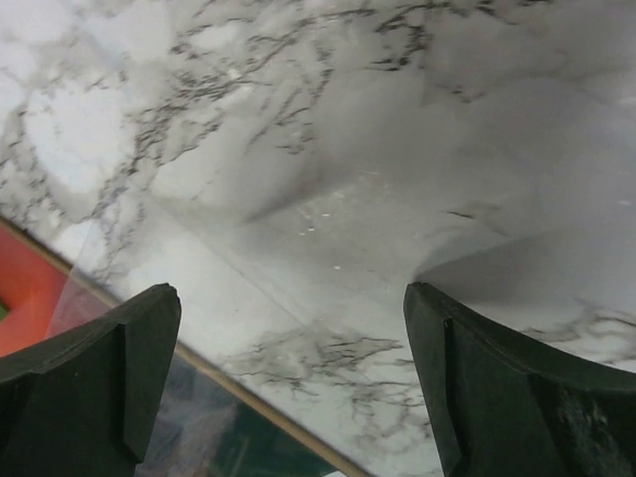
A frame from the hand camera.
Which sits in front relative to the camera, the surface at 432,206 or the surface at 212,421? Tell me briefly.

The surface at 432,206.

Can you tell how far the surface at 70,446 is from the camera? (Unit: centimeters) Tell me briefly.

Around 7.9cm.

Give me the range from the camera to the surface at 330,419. (Unit: centimeters) Tell me briefly.

Its depth is about 21.8cm.

Please tell me the depth of the surface at 146,473 as seen from the camera. (Unit: centimeters) Tell me briefly.

Looks like 37.4cm.

Say the depth of the surface at 411,76. (Unit: centimeters) Tell me briefly.

Close to 11.1cm.

From this vantage point, how far off is the surface at 205,460? (Unit: centimeters) Tell me briefly.

Depth: 30.4cm.

